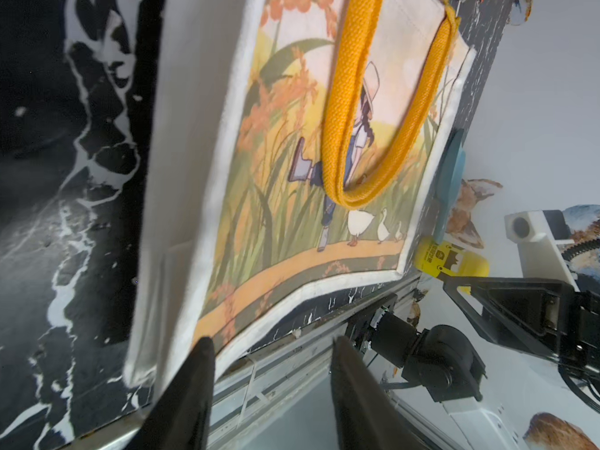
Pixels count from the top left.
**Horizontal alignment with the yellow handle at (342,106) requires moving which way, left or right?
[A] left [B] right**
[B] right

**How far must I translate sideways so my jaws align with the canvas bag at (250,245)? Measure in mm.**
Left 14 millimetres.

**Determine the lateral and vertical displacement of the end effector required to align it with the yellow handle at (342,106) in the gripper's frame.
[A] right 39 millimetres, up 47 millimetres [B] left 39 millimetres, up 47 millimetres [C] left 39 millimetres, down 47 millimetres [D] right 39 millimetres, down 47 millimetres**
[A] right 39 millimetres, up 47 millimetres

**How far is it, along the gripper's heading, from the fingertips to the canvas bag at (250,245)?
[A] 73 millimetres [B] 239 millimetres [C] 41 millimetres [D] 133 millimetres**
[A] 73 millimetres

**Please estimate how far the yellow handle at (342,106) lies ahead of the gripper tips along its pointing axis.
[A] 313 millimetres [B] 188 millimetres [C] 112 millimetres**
[C] 112 millimetres

